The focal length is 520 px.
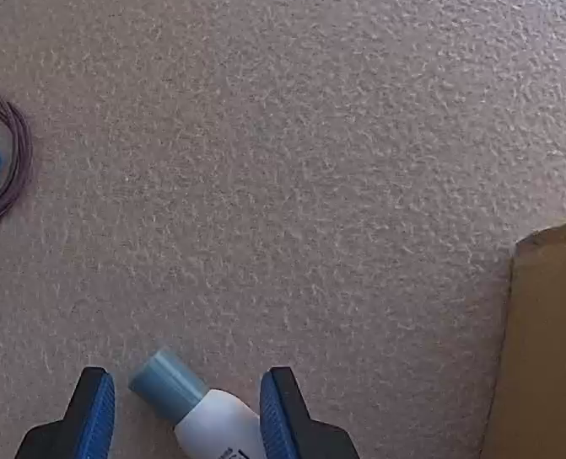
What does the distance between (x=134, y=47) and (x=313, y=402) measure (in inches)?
4.72

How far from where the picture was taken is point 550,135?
6.14 inches

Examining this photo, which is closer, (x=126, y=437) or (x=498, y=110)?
(x=126, y=437)

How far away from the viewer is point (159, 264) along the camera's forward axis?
0.143 meters

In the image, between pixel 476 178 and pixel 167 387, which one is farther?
pixel 476 178

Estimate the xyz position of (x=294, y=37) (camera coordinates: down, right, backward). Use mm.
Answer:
(-60, 5, -157)

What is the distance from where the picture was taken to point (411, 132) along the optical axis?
0.503ft

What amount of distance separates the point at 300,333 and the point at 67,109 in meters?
0.098

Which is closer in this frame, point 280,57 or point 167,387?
point 167,387

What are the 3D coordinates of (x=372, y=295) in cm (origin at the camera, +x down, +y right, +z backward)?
(1.8, 2.5, -14.5)

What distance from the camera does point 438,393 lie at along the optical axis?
14.1 cm

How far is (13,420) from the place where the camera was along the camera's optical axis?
5.26 inches

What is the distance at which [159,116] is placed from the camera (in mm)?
150

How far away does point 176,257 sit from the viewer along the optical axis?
144mm

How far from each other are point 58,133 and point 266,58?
0.223ft

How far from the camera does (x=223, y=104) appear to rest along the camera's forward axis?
0.499 feet

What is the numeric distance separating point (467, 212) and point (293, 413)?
3.37 inches

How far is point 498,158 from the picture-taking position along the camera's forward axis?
0.504 feet

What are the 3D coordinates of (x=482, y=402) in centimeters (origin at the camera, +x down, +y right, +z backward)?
(5.0, 6.1, -14.1)

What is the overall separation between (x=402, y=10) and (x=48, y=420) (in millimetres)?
171

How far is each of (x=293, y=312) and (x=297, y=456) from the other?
0.061m
